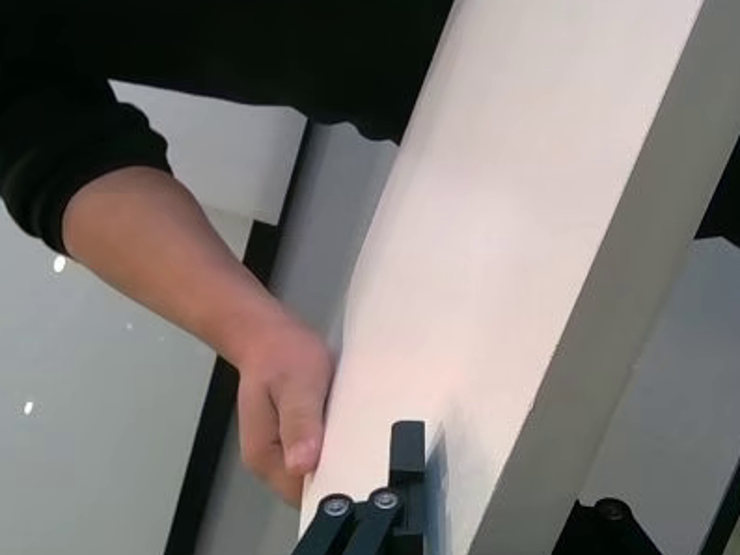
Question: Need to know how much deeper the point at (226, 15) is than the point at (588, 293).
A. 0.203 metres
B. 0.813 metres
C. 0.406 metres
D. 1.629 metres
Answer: C

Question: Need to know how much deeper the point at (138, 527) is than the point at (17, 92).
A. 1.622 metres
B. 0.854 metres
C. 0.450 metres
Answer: B

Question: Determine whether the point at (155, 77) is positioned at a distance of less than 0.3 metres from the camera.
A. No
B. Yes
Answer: A

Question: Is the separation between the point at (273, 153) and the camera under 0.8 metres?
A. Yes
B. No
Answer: B

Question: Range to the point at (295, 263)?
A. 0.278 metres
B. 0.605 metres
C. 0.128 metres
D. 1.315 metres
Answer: D

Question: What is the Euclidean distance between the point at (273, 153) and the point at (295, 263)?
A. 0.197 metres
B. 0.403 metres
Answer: A

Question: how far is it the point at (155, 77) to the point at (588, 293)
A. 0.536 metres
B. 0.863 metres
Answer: A

